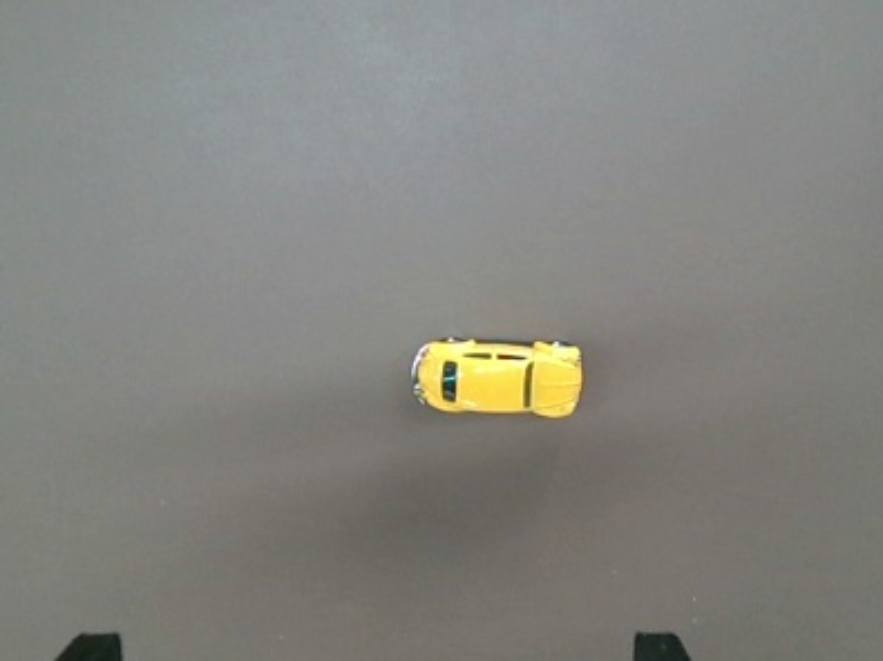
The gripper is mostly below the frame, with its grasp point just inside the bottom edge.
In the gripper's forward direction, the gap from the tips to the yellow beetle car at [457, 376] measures 0.386 meters.
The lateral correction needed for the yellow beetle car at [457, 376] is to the right.
